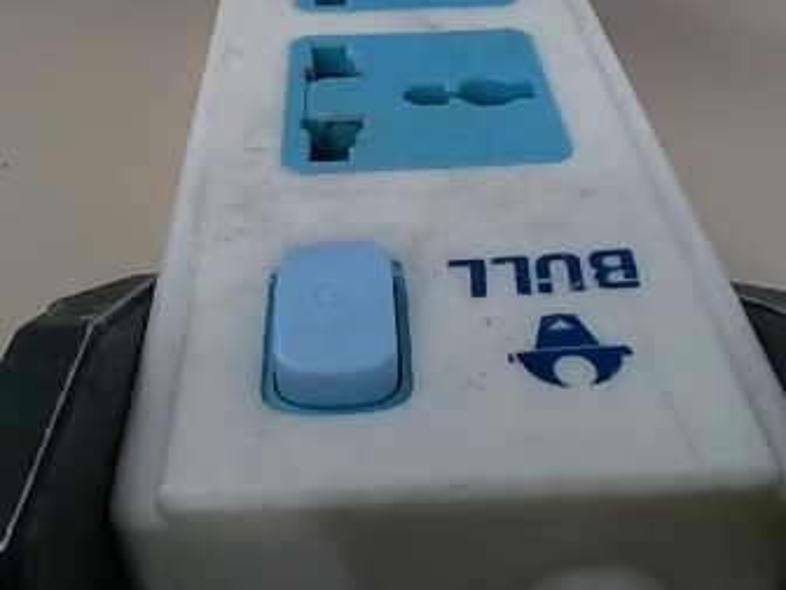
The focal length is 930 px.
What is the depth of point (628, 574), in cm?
7.1
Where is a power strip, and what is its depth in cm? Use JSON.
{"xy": [459, 415], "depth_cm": 7.1}
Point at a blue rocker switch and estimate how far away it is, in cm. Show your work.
Pixel: (335, 310)
Edges: (270, 325), (398, 325)
Size in the image = 398 - 270 = 128 px
True size ~ 1.0 cm
Depth = focal length * true size / size in the image = 930 * 1.0 / 128 = 7.3 cm
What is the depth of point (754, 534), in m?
0.069
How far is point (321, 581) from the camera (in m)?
0.071
